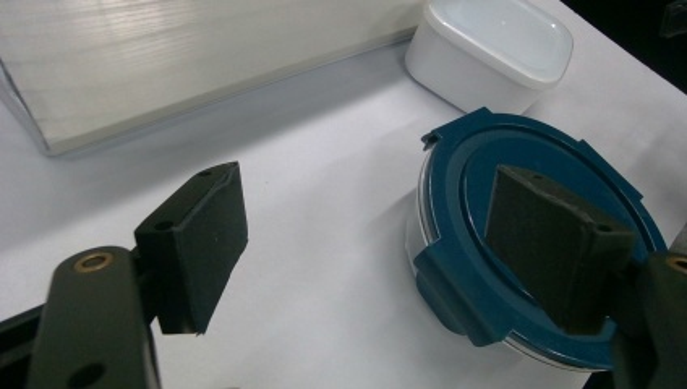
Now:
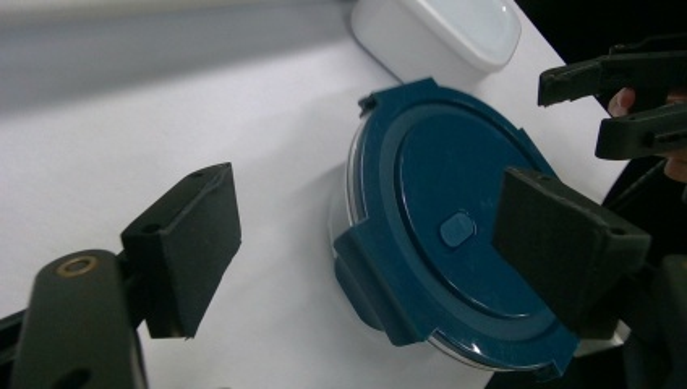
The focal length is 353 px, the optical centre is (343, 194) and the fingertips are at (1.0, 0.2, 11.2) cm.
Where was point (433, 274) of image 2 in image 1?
[505, 283]
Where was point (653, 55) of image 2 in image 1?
out of view
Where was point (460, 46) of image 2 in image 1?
[511, 72]
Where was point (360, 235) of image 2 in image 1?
[435, 252]
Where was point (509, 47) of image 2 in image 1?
[562, 62]
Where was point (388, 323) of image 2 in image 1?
[468, 328]
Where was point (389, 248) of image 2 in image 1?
[462, 262]
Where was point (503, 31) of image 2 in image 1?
[554, 48]
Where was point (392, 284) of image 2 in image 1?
[468, 292]
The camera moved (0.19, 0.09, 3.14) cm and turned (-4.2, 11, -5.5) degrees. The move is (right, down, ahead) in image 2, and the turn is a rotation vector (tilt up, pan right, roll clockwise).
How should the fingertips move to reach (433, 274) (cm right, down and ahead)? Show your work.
Match in image 1: (505, 283)
Lens distortion: small
Without the rotation = (505, 283) rotated by (4.2, -11, 5.5) degrees = (420, 262)
Shift in x = 420 - 433 = -13 px
Pixels from centre = 420 - 343 = 77 px
Depth = (focal length × move right - pixels from centre × move ahead) / shift = (353 × 0.19 - 77 × 3.14) / (-13) = (67.07 - 241.78) / (-13) = -174.71 / (-13) = 13.4 cm
Right of the camera = (x - centre x) × depth / focal length = (433 - 343) × 13.4 / 353 = 3.4 cm
Down from the camera = (y - centre y) × depth / focal length = (274 - 194) × 13.4 / 353 = 3.0 cm
Offset = (right, down, depth) - fingertips = (3.4, 3.0, 13.4) - (1.0, 0.2, 11.2) = (2.4, 2.8, 2.2) cm
Between the fingers? no
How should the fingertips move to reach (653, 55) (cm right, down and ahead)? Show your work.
Match in image 1: out of view, so can't triangulate
Depth ≈ 22.1 cm
Right of the camera ≈ 19.6 cm
Down from the camera ≈ -8.8 cm
Offset = (right, down, depth) - fingertips = (19.6, -8.8, 22.1) - (1.0, 0.2, 11.2) = (18.6, -9.0, 10.9) cm
Between the fingers? no
